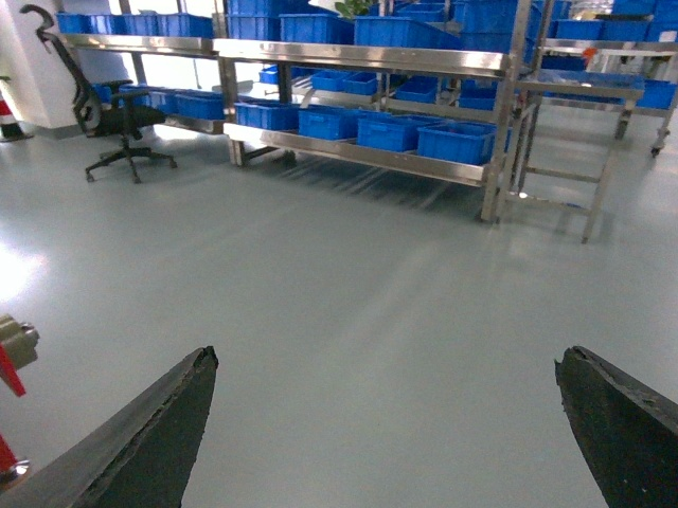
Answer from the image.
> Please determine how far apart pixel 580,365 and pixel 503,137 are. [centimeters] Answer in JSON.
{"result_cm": 234.4}
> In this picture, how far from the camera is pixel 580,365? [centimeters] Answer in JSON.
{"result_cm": 9.3}
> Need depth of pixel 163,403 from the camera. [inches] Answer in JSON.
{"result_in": 3.1}
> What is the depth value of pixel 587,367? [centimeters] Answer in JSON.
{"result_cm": 9.1}
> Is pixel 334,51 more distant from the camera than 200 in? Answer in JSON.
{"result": false}
